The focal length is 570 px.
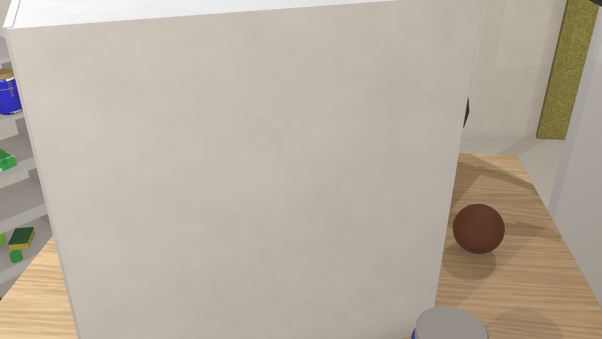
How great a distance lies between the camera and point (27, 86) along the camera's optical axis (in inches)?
16.07

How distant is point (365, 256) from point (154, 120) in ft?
0.888

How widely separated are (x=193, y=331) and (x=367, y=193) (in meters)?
0.221

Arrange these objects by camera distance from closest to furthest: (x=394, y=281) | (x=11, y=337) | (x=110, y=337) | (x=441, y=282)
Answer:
(x=110, y=337) → (x=394, y=281) → (x=11, y=337) → (x=441, y=282)

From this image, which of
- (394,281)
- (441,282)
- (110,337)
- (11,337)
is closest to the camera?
(110,337)

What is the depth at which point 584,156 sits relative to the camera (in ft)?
5.823

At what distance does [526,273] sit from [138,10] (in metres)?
0.627

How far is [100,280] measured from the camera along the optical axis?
50.2 cm

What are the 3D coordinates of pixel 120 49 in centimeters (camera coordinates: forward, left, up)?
(41.9, 13.2, 8.8)

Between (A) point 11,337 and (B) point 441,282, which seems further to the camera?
(B) point 441,282

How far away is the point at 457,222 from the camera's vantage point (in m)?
0.816

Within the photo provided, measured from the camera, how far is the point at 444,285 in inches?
30.39

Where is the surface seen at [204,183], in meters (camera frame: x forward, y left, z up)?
(0.494, 0.084, -0.012)

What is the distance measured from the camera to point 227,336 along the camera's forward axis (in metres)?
0.585

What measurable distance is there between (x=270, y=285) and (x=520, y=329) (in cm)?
33.5

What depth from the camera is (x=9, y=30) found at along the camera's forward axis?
38.8cm

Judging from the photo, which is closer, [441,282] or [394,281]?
[394,281]

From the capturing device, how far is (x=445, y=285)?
77.1 cm

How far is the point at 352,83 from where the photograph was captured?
500mm

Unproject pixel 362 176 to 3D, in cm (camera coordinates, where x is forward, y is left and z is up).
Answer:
(55.2, -5.9, -0.7)

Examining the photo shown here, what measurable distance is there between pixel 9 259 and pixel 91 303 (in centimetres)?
168.2

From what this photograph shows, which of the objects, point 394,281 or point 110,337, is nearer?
point 110,337

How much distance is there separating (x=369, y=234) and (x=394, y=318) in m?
0.135
